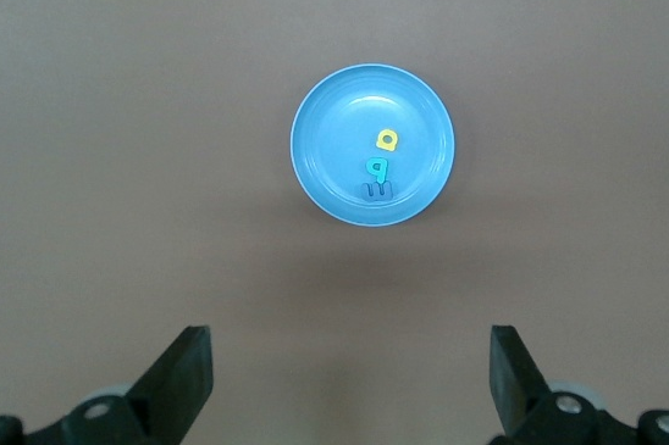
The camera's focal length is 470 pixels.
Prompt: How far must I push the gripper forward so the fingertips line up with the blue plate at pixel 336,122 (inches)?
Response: ~16.7 inches

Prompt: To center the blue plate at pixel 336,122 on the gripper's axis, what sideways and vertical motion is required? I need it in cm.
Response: left by 4.7 centimetres, up by 6.9 centimetres

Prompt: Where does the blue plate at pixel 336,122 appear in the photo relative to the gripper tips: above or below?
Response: above

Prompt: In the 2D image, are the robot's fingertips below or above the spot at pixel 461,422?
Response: above

